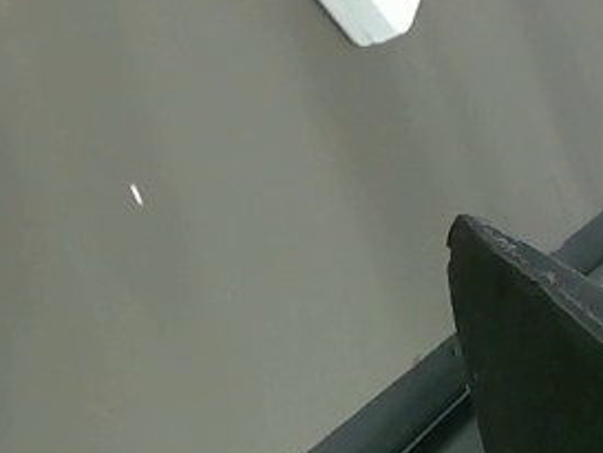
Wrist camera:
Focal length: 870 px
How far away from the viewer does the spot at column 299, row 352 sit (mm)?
I'd say 356 mm.

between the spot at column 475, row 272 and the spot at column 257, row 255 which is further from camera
The spot at column 257, row 255 is more distant.

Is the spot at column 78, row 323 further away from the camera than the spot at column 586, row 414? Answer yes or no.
yes

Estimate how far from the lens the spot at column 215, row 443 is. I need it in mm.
It's roughly 317 mm from the lens.

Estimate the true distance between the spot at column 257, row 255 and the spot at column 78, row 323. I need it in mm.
Straight line: 89 mm.

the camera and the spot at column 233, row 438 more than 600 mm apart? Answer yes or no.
no

